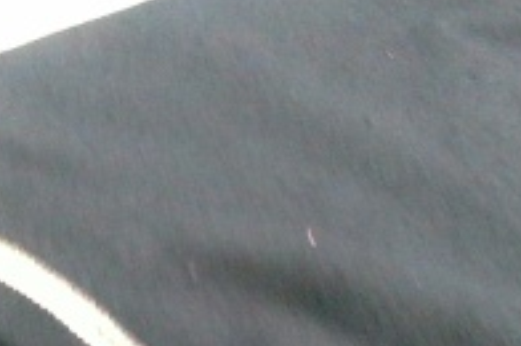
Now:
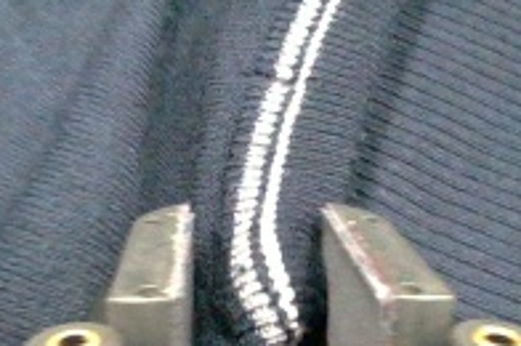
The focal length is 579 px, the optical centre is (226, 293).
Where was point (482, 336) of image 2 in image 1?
out of view
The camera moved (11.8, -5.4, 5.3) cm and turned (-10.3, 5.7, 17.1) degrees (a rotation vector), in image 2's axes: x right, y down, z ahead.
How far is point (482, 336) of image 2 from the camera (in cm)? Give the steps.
Match in image 1: out of view, so can't triangulate
Depth ~ 7.5 cm
